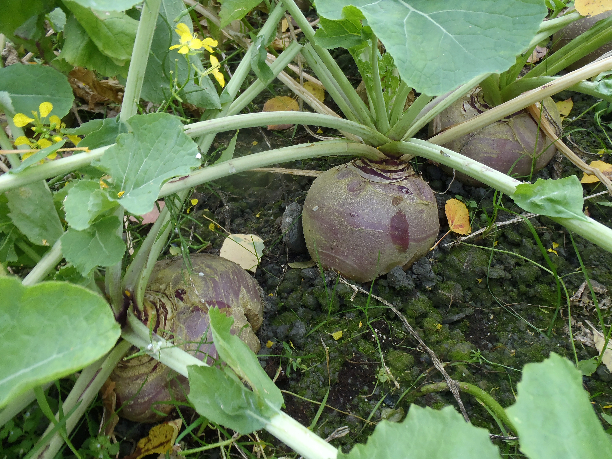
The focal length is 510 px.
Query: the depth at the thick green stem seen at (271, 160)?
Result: 42.4 cm.
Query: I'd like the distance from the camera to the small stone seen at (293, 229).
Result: 54.5 cm.
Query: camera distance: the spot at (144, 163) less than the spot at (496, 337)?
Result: Yes.
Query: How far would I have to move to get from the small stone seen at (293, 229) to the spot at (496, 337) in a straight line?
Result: 22.6 cm.
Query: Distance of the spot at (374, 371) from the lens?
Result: 45.0 cm.
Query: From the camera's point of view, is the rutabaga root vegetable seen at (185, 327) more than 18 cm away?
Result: Yes.
